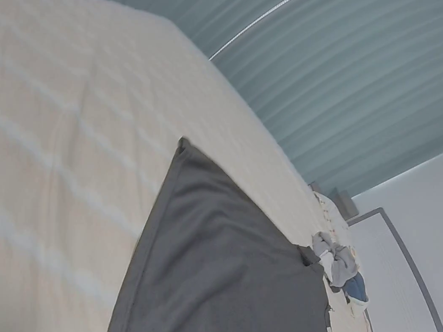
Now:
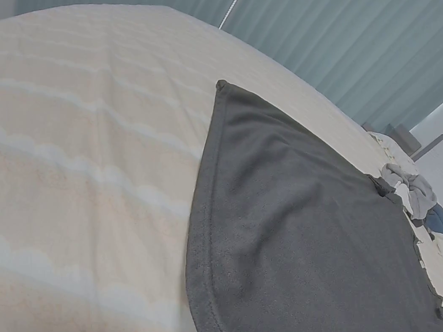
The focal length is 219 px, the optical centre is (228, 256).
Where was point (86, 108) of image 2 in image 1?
[42, 162]
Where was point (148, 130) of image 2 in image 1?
[97, 200]
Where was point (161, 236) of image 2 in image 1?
[90, 324]
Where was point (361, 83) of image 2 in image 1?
[321, 147]
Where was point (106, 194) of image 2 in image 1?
[47, 278]
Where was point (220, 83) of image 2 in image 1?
[182, 142]
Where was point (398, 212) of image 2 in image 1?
[317, 281]
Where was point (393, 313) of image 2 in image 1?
out of view
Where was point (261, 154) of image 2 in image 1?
[197, 235]
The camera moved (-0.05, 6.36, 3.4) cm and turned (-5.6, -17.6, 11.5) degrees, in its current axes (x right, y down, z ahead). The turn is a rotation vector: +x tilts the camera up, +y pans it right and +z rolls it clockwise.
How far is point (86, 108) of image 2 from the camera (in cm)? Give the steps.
Same point in image 1: (42, 162)
Lens distortion: too large to triangulate
Depth by eye ≈ 15.2 cm
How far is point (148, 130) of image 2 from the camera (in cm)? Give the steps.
Same point in image 1: (97, 200)
Lens distortion: too large to triangulate
Depth by eye ≈ 18.0 cm
